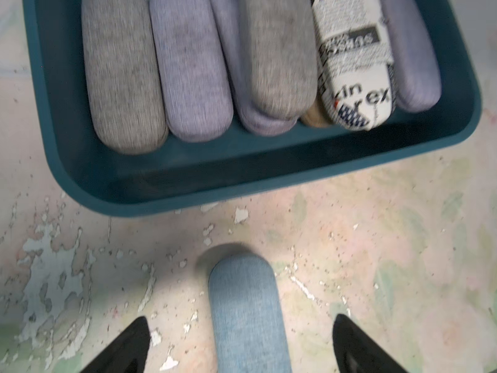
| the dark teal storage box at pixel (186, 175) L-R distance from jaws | left: 5 cm |
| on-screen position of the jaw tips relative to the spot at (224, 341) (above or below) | above |
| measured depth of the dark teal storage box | 21 cm |
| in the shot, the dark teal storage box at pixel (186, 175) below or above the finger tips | above |
